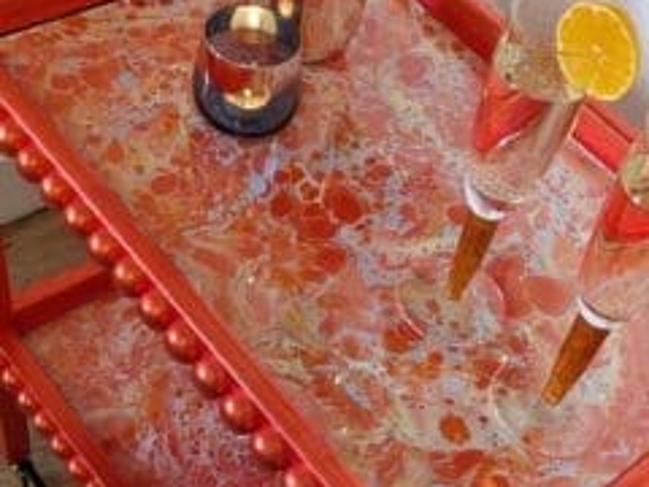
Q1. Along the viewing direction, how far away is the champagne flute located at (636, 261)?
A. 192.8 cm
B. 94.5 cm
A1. B. 94.5 cm

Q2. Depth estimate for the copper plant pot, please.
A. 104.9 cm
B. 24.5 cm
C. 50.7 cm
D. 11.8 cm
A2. A. 104.9 cm

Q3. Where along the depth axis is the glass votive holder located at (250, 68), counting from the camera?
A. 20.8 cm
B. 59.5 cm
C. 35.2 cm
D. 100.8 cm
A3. D. 100.8 cm

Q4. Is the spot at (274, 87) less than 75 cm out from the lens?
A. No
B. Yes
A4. A. No

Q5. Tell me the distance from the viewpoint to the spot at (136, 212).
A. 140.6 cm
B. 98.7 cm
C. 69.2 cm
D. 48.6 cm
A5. B. 98.7 cm

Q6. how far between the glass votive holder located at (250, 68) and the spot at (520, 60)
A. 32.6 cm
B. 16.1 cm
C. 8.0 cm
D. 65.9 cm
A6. B. 16.1 cm

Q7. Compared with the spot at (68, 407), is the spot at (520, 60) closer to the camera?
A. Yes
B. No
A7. A. Yes

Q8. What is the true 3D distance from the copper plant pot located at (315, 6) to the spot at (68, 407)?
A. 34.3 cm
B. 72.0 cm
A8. A. 34.3 cm

